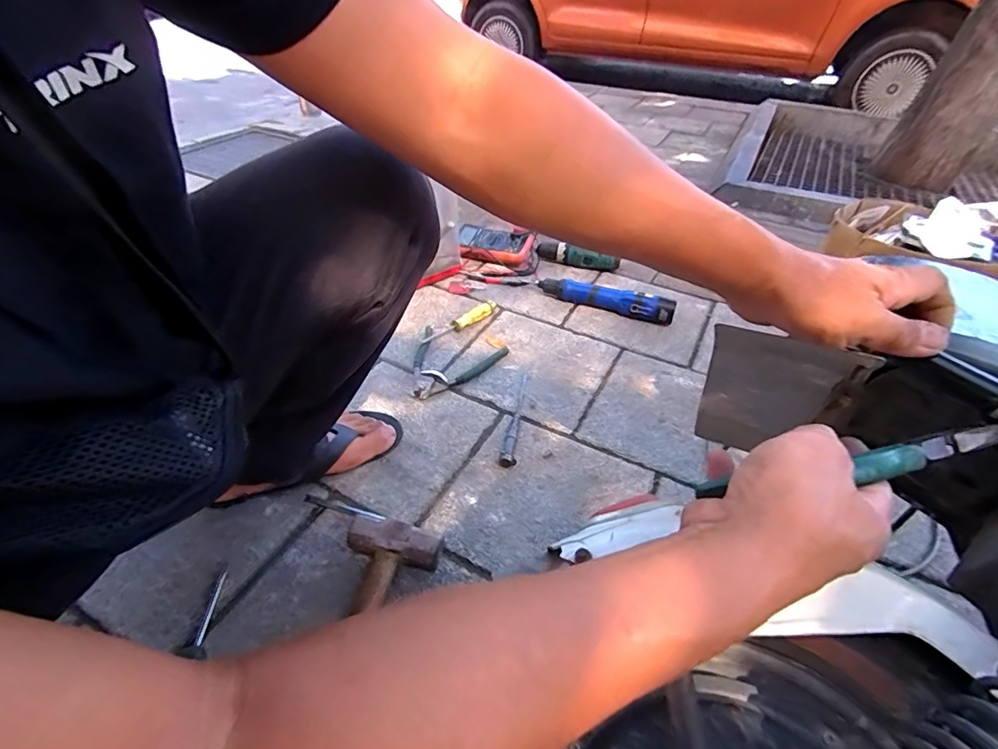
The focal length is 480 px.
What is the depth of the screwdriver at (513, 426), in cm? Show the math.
Edge pixels: (522, 374), (508, 468)
True size parallel to the image plane: about 14.6 cm
Apparent size = sqrt((522 - 508)^2 + (468 - 374)^2) = 95 px
Depth = focal length * true size / apparent size = 480 * 14.6 / 95 = 73.8 cm
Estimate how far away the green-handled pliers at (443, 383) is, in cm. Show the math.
Edge pixels: (414, 388), (509, 350)
True size parallel to the image plane: about 17.6 cm
Apparent size = sqrt((509 - 414)^2 + (388 - 350)^2) = 102 px
Depth = focal length * true size / apparent size = 480 * 17.6 / 102 = 82.8 cm
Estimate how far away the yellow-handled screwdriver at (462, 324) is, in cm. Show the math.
Edge pixels: (422, 343), (493, 301)
True size parallel to the image plane: about 15.7 cm
Apparent size = sqrt((493 - 422)^2 + (343 - 301)^2) = 82 px
Depth = focal length * true size / apparent size = 480 * 15.7 / 82 = 91.9 cm
